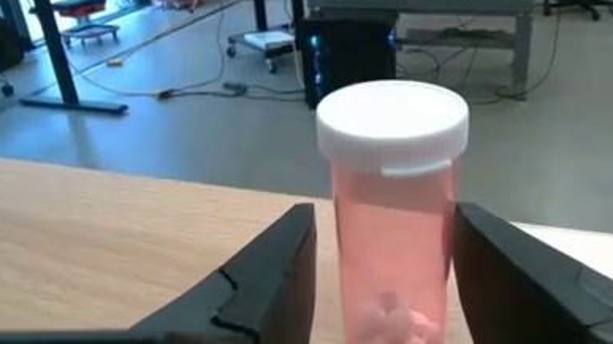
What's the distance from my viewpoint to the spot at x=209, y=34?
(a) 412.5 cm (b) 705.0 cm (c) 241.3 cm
a
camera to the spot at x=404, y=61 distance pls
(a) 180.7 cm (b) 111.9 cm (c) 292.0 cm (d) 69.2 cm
c
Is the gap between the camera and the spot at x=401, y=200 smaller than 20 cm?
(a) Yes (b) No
a
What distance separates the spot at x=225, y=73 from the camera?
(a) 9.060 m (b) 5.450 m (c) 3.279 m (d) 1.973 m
c
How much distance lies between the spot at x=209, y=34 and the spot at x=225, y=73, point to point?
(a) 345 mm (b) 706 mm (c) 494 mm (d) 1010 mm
d
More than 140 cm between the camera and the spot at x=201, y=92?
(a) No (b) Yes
b
